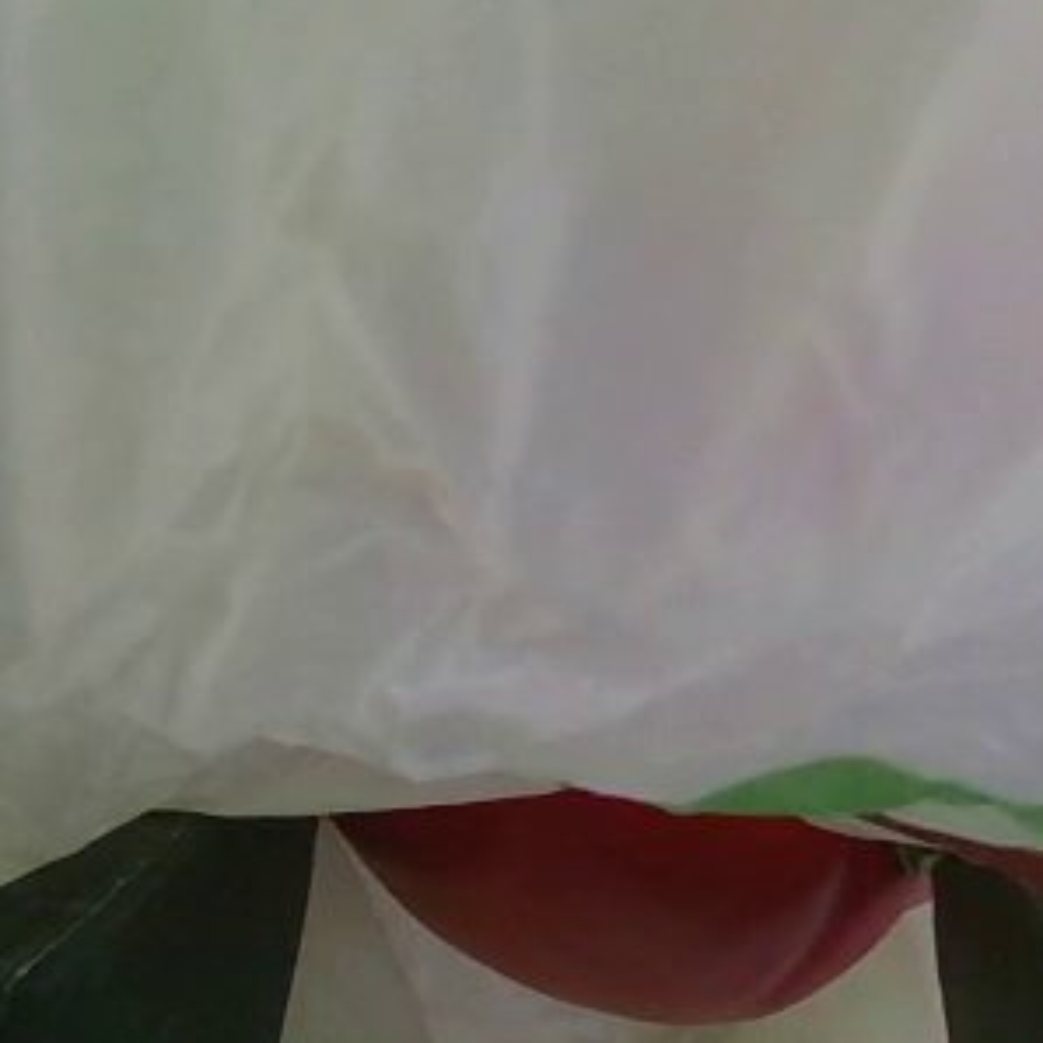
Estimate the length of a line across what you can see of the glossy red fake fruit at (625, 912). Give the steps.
Physical span: about 2.0 cm
Opposite edges: (612, 1009), (640, 808)
Span in pixels = sqrt((640 - 612)^2 + (1009 - 808)^2) = 203 px
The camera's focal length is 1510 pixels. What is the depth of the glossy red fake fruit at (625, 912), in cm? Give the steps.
Depth = focal length * physical span / span in pixels = 1510 * 2.0 / 203 = 14.9 cm
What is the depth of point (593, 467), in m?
0.142
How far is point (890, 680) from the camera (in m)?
0.152
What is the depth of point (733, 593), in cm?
14.6
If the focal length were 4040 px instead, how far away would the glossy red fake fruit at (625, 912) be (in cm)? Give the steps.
Depth = focal length * physical span / span in pixels = 4040 * 2.0 / 203 = 39.8 cm
